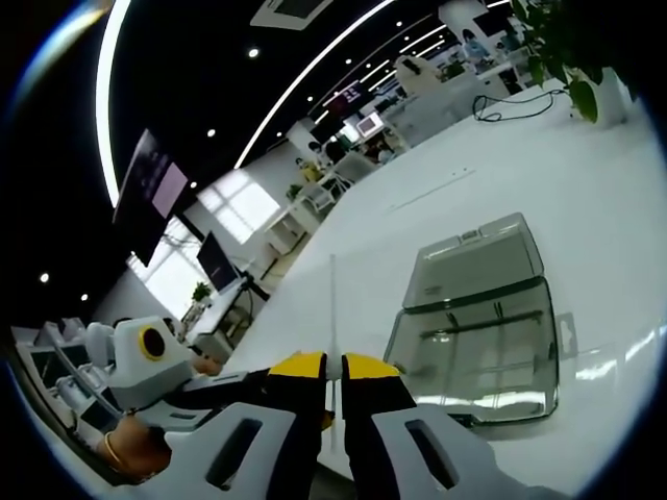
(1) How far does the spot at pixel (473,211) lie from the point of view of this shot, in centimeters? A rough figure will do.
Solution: 32
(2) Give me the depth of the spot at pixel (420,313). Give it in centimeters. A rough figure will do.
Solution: 22
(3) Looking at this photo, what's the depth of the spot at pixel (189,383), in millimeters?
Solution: 135
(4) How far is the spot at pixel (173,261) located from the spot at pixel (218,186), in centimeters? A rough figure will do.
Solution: 215
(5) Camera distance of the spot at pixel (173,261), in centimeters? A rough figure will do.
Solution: 373
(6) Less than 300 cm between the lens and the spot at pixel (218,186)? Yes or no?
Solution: no
